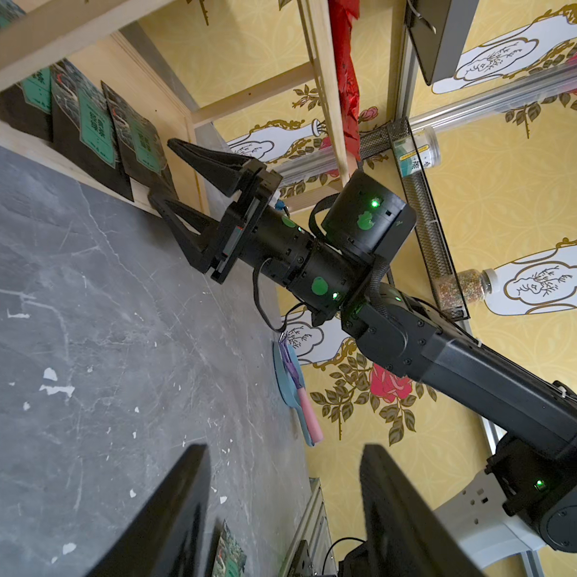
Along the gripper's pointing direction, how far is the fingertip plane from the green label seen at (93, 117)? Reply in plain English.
Depth-wise, along the approach, the green label seen at (93, 117) lies in front of the fingers by 0.222 m.
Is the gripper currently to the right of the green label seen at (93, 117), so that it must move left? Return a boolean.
true
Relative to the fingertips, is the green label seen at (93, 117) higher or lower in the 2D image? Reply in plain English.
In the 2D image, the green label seen at (93, 117) appears higher than the fingertips.
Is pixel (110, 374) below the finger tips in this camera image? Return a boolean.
False.
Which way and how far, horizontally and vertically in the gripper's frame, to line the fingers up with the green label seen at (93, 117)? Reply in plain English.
The in-plane displacement from the gripper axis to the green label seen at (93, 117) amounts to 0.149 m to the left and 0.081 m up.
